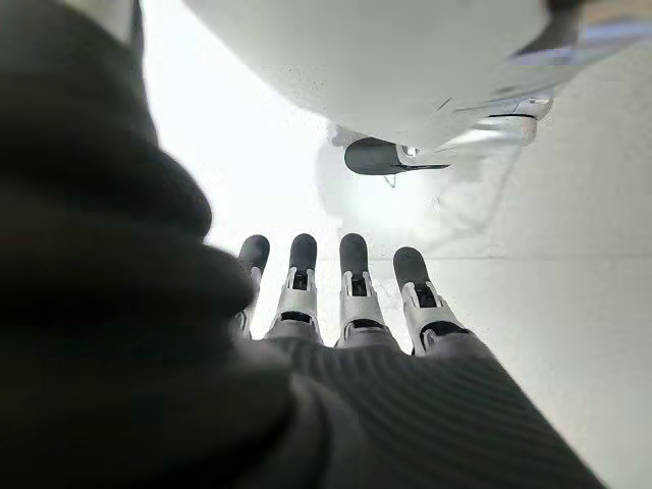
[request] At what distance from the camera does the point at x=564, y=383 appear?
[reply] 40.0 cm
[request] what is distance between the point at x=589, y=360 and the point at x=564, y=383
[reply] 4.4 cm
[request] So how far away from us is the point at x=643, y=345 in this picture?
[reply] 37.3 cm
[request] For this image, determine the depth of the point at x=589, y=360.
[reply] 39.1 cm
